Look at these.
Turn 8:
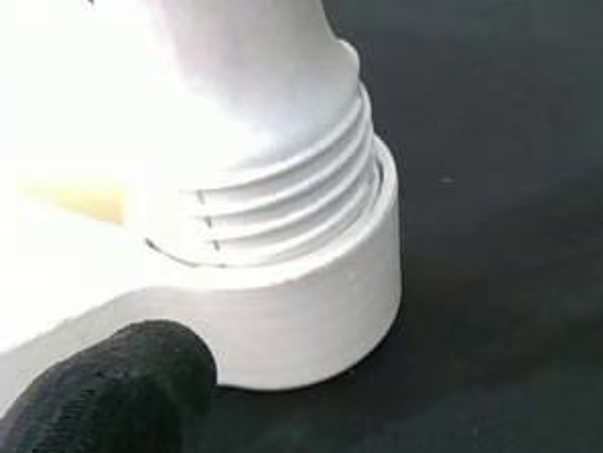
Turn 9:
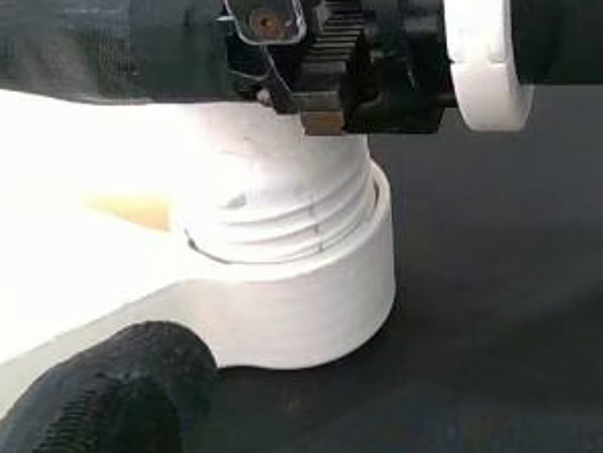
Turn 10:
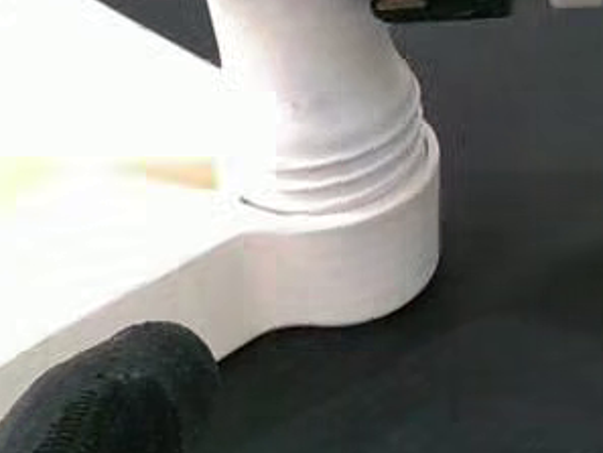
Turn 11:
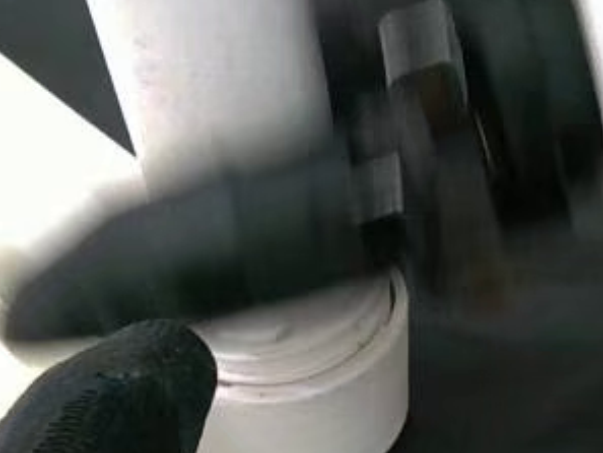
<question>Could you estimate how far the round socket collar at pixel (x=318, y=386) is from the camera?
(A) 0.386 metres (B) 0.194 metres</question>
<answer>(B)</answer>
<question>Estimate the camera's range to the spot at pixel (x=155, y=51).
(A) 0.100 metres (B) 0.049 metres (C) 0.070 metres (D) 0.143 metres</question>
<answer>(D)</answer>
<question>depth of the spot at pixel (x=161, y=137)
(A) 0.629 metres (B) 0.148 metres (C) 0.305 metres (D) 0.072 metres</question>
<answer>(B)</answer>
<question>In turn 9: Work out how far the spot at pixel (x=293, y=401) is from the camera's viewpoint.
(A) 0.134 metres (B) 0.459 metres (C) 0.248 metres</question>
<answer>(C)</answer>
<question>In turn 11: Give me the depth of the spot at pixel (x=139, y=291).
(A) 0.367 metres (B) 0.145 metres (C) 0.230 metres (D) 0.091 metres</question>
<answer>(B)</answer>
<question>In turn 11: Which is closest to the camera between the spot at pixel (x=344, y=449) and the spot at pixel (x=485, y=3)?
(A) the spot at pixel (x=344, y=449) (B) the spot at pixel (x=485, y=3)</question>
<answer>(B)</answer>
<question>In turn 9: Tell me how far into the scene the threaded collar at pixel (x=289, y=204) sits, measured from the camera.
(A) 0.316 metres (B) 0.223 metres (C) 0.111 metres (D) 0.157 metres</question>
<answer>(B)</answer>
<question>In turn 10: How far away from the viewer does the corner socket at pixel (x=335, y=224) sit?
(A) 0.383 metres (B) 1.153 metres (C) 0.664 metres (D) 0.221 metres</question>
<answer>(D)</answer>
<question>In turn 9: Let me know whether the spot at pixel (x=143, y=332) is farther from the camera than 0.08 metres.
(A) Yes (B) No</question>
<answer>(A)</answer>
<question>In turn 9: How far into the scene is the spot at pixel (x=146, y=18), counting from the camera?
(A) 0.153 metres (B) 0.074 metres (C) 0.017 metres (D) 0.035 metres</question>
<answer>(A)</answer>
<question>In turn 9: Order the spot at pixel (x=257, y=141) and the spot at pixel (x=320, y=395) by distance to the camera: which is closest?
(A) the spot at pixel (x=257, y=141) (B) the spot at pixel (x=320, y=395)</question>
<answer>(A)</answer>
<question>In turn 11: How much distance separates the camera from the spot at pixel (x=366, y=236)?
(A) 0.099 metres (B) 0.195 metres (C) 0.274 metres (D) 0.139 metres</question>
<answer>(D)</answer>
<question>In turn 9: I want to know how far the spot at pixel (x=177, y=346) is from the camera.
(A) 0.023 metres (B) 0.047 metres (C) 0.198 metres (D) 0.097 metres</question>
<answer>(D)</answer>
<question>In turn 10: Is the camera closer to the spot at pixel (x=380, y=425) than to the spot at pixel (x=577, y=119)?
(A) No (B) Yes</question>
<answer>(B)</answer>
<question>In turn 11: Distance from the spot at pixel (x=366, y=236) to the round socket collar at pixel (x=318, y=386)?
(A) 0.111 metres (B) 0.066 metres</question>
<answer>(B)</answer>
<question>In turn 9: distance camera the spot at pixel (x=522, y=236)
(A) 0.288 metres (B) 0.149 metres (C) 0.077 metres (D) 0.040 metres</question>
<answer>(A)</answer>
